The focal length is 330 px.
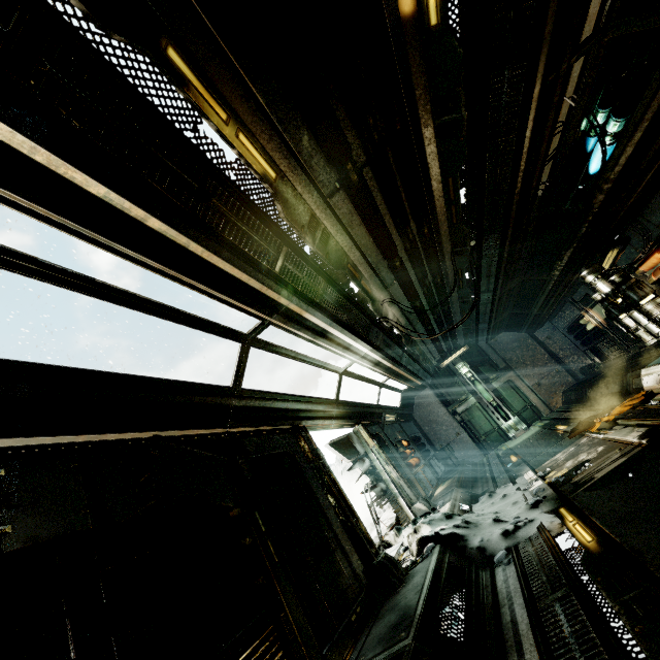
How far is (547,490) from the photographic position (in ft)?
19.0

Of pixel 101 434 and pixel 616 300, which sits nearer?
pixel 101 434

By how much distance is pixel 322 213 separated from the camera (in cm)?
436

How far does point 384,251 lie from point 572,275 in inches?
272

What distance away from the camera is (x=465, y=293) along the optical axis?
391 inches

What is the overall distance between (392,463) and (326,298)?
223 inches

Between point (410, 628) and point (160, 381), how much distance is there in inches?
137

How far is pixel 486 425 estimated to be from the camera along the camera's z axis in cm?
1570

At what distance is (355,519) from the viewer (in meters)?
5.16

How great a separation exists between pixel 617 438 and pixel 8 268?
28.4 feet

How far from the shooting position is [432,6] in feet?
9.78

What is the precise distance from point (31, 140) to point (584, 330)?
16.7 m

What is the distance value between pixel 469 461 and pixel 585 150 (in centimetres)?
1344

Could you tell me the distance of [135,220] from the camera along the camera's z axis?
2447 mm

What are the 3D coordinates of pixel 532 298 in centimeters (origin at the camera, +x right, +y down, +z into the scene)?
(703, -109, 1145)

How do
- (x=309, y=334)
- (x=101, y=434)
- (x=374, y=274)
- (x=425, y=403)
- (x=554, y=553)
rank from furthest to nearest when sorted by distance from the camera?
(x=425, y=403)
(x=374, y=274)
(x=309, y=334)
(x=554, y=553)
(x=101, y=434)

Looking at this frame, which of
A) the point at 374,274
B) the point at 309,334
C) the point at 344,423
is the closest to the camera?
the point at 309,334

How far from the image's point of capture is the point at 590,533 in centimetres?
364

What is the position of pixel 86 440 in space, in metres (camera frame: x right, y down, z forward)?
(-2.02, 0.92, 2.73)

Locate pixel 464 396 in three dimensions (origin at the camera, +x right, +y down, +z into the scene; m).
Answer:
(6.66, 3.29, 16.33)

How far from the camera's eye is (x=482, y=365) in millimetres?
16359

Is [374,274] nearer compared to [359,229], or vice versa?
[359,229]

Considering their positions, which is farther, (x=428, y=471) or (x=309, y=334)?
(x=428, y=471)
